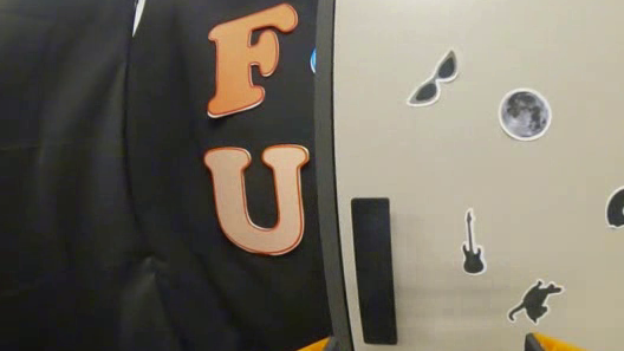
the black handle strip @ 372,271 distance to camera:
0.316 meters
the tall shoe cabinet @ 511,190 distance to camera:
0.281 meters
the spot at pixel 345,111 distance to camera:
0.322 meters
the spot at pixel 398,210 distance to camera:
0.312 meters
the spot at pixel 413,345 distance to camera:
0.318 meters
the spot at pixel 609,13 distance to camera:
0.238 meters
